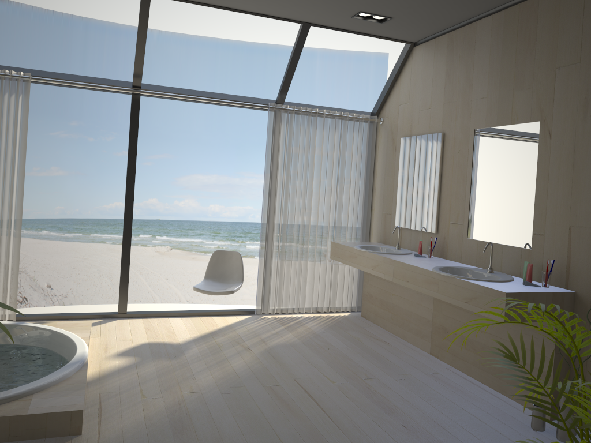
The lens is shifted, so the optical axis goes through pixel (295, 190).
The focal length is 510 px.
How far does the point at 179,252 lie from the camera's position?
14903mm

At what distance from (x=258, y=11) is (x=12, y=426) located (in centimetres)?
339

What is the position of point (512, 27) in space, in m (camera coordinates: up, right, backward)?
(1.19, 1.58, -3.72)

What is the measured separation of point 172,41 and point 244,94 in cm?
252

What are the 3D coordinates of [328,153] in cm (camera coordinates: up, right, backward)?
(39, 34, -526)

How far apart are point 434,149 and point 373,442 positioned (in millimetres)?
2604

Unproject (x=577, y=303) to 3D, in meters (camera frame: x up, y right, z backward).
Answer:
(-0.68, 1.70, -3.08)

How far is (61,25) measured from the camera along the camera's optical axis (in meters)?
13.6

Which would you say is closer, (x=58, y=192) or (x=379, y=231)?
(x=379, y=231)

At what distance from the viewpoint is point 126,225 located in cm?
466

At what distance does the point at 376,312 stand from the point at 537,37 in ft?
9.38

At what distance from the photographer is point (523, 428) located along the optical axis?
293cm

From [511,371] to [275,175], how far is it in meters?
2.69

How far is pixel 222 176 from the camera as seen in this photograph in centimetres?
1512

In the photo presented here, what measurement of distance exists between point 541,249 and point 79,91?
1324 cm

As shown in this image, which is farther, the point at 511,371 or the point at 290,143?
the point at 290,143

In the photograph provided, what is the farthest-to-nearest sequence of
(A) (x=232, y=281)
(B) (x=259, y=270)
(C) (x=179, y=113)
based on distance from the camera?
1. (C) (x=179, y=113)
2. (B) (x=259, y=270)
3. (A) (x=232, y=281)

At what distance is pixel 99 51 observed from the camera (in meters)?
14.0

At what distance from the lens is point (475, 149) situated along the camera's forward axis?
13.2ft

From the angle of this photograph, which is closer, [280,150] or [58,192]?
[280,150]

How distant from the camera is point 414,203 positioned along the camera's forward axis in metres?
4.72

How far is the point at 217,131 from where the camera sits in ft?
49.4

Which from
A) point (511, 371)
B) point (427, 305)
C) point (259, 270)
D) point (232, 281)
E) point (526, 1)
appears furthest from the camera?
point (259, 270)
